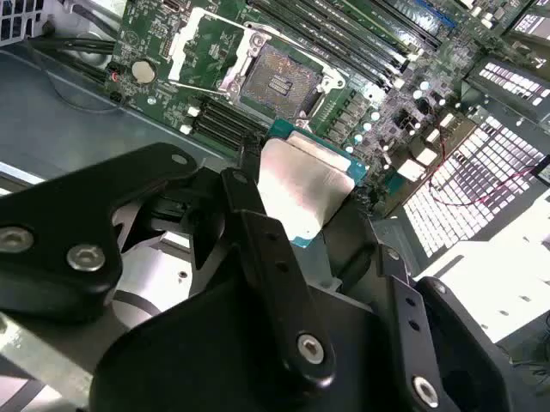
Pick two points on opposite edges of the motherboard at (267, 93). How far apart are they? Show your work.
Physical size ≈ 32.7 cm
Endpoints: (109, 93), (460, 93)
Apparent size = 460 - 109 = 351 px
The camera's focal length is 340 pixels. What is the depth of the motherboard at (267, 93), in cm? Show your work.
Distance = focal length × physical size / apparent size = 340 × 32.7 / 351 = 31.7 cm
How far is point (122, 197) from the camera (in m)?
0.078
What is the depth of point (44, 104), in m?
0.270
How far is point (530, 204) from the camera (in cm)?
21.4
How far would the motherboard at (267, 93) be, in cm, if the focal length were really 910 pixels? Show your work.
Distance = focal length × physical size / apparent size = 910 × 32.7 / 351 = 84.8 cm
